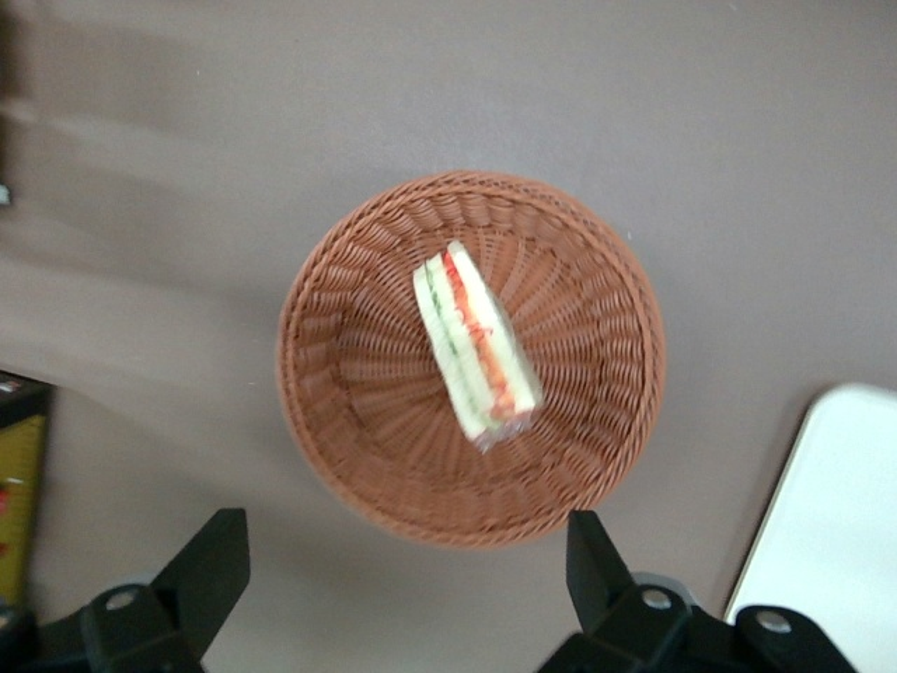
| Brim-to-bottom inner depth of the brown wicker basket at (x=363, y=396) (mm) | 47 mm |
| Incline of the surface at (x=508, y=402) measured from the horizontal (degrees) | 28 degrees |
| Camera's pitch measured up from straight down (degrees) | 11 degrees |
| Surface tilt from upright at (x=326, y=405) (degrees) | 35 degrees |
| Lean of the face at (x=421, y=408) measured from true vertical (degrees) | 88 degrees |
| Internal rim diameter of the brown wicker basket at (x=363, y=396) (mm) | 274 mm |
